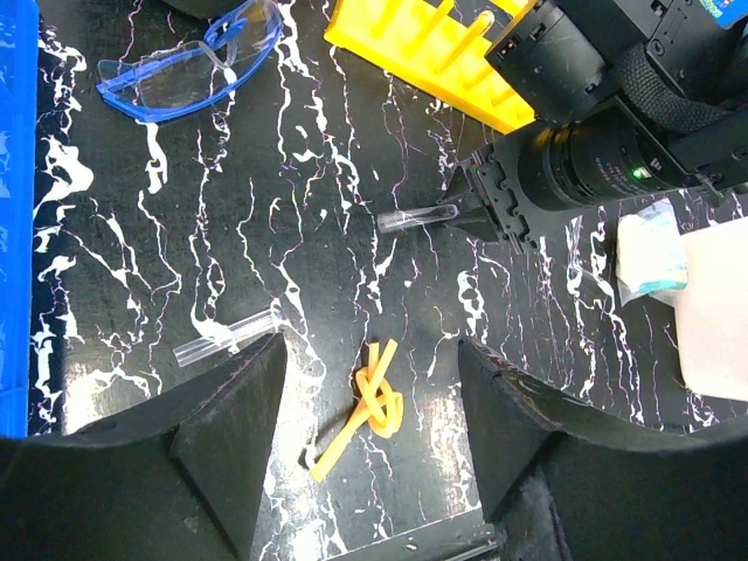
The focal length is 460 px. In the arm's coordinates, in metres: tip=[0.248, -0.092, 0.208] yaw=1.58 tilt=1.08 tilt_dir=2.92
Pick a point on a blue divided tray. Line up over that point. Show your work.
Blue divided tray: at (16, 279)
Spot straight below the gripper: (262, 352)
Error right in the image ≈ -0.149 m
Error up in the image ≈ 0.039 m
Image right, in the arm's axes = (cos(yaw), sin(yaw)) = (cos(1.58), sin(1.58)) = (-0.009, 1.000)
Image up, in the arm's axes = (-sin(yaw), cos(yaw)) = (-1.000, -0.009)
Move = error right × image right + error up × image up = -0.149 × (-0.009, 1.000) + 0.039 × (-1.000, -0.009) = (-0.038, -0.149) m
New position = tip + move = (0.248, -0.092) + (-0.038, -0.149) = (0.210, -0.241) m
Length of the move = √((-0.038)² + (-0.149)²) = 0.154 m
Lined up before moving (within 0.02 m)? 0.154 ≥ 0.02, so no
